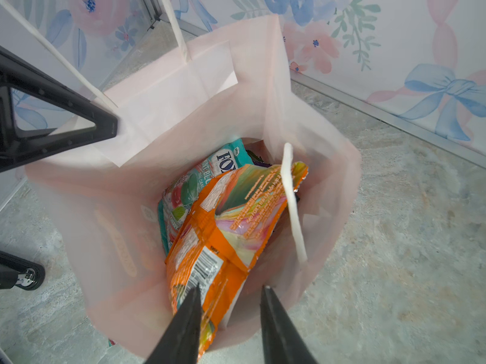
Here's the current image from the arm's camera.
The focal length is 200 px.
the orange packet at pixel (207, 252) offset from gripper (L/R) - Left 14 mm
